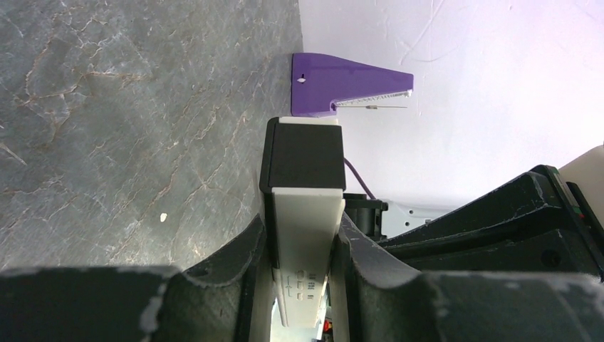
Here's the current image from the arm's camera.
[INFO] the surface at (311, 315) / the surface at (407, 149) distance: 0.626 m
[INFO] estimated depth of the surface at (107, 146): 0.172 m
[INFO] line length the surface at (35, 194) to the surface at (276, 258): 0.115 m
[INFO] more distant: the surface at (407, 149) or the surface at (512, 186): The surface at (407, 149)
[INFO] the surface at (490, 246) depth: 0.156 m
